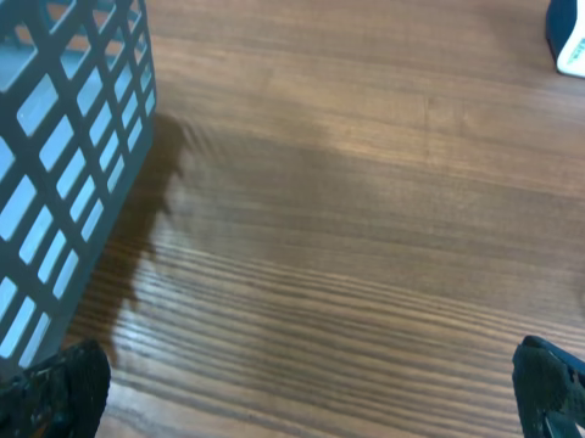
[request] Between the point at (59, 142) and the point at (171, 133), which is further from where the shot was taken?
[reply] The point at (171, 133)
[request] Camera-to-point at (434, 372) range?
[reply] 25.3 centimetres
[request] Which one's further back, the point at (366, 94) or the point at (404, 344)?
[reply] The point at (366, 94)
[request] What's the range from the camera to the point at (451, 73)?
[reply] 42.8 centimetres
[request] The point at (404, 344) from the point at (157, 73), distance?
[reply] 33.6 centimetres
[request] What depth does the camera see the point at (157, 73) at?
[reply] 39.6 centimetres
[request] Calculate the distance from the point at (171, 133) to the point at (451, 73).
[reply] 30.5 centimetres
